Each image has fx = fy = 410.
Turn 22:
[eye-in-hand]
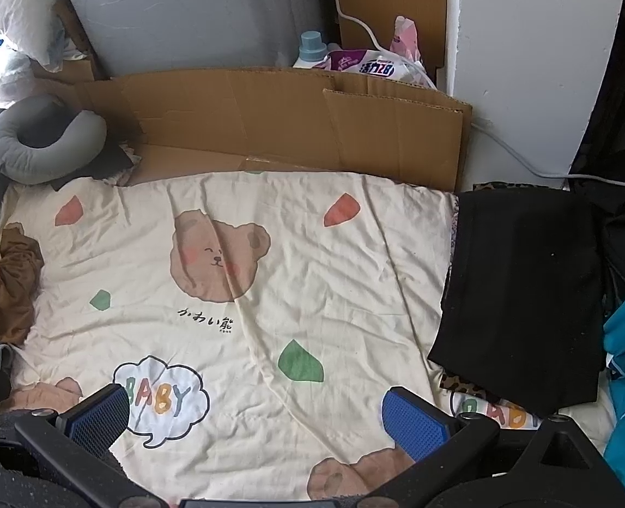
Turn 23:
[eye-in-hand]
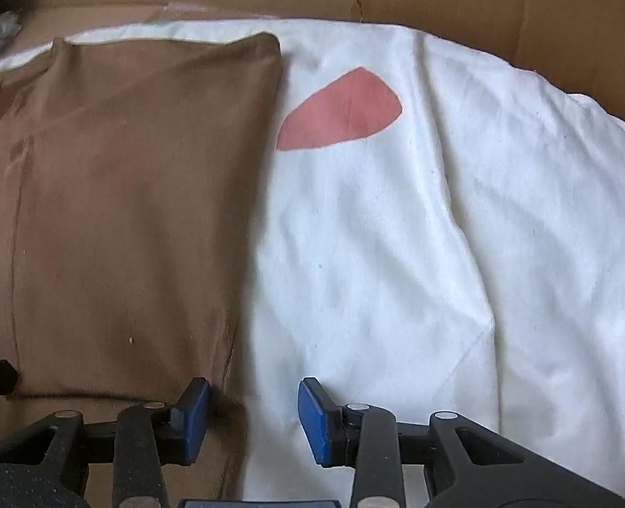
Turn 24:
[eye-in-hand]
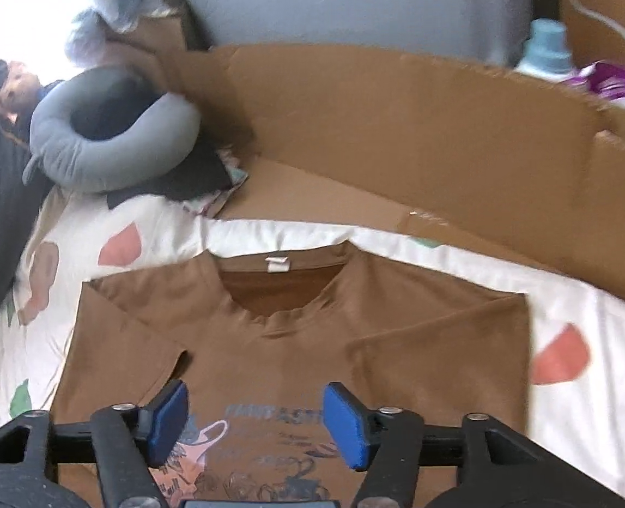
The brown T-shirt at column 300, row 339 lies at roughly 0.42 meters from the camera.
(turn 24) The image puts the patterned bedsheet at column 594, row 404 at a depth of 0.30 meters.
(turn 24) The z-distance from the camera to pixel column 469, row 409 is 0.33 meters.
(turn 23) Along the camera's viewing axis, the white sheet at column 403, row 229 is 0.18 meters out.
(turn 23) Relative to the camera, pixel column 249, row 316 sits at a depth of 0.17 meters.
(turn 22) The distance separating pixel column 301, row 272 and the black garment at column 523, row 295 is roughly 0.35 meters.
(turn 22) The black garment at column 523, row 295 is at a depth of 0.49 meters.
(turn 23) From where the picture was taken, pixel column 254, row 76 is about 0.23 meters away.
